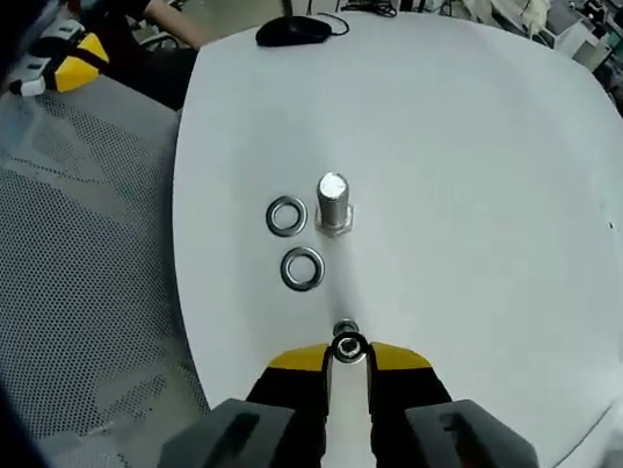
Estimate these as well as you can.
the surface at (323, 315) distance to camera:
19 centimetres
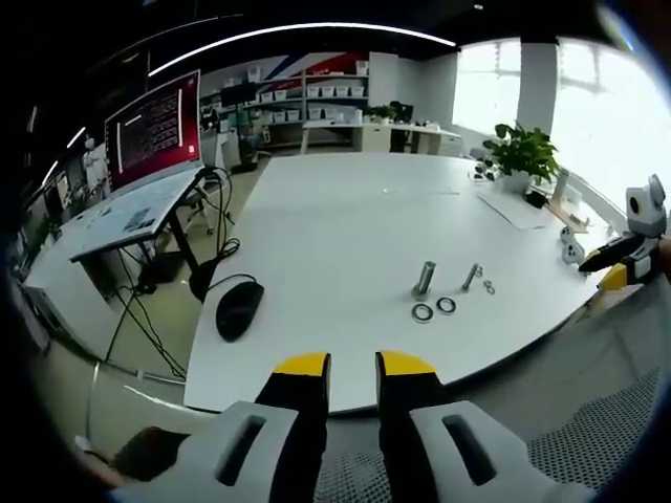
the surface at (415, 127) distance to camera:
290 centimetres
